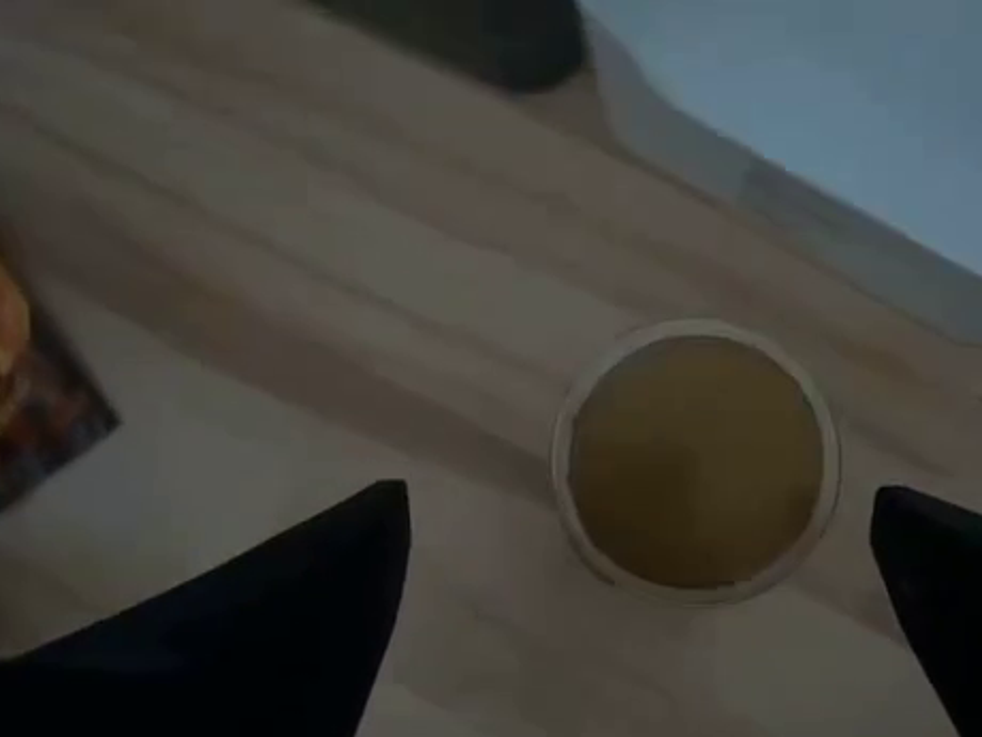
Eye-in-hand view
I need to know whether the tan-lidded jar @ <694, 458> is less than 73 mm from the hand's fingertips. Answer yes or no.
Yes.

